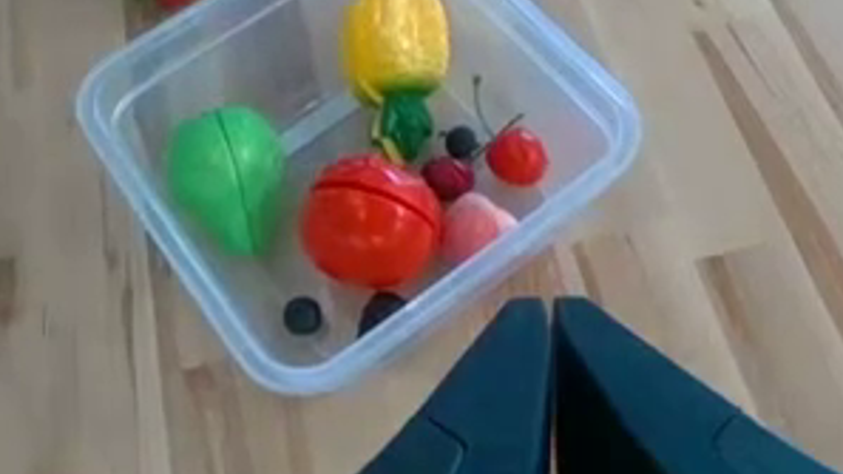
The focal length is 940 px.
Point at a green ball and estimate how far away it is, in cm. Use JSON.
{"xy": [225, 177], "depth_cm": 37.0}
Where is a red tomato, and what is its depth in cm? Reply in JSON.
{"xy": [370, 219], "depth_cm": 35.0}
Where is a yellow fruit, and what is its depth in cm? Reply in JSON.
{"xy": [393, 35], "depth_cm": 39.0}
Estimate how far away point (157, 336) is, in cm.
38.0
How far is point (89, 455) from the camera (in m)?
0.358
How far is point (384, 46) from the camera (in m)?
0.389
